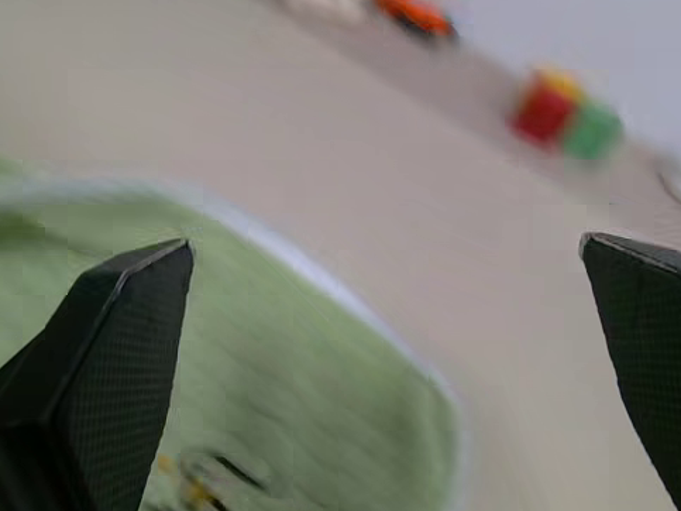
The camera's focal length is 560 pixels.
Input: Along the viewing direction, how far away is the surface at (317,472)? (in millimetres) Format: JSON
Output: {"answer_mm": 186}
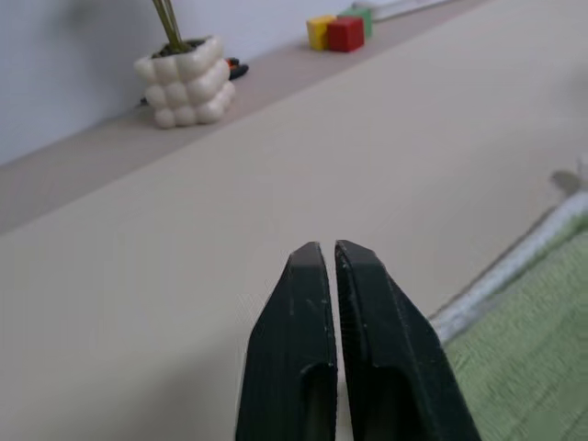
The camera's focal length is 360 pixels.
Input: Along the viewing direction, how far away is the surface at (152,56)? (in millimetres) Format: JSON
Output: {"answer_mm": 394}
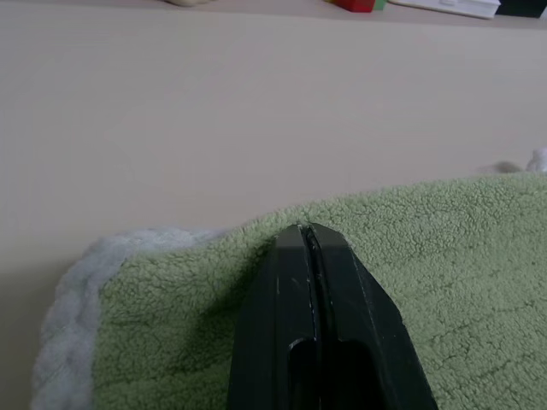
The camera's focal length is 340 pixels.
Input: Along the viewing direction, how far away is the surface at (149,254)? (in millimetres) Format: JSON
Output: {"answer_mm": 83}
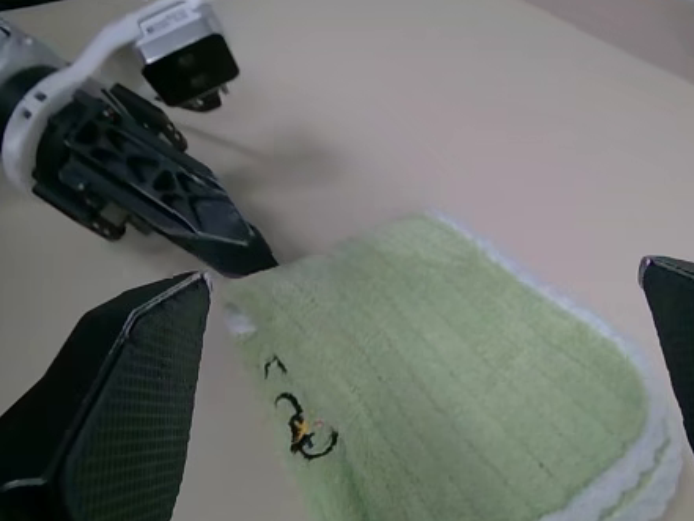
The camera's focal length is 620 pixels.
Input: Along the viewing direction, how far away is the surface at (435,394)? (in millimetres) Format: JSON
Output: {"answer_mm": 246}
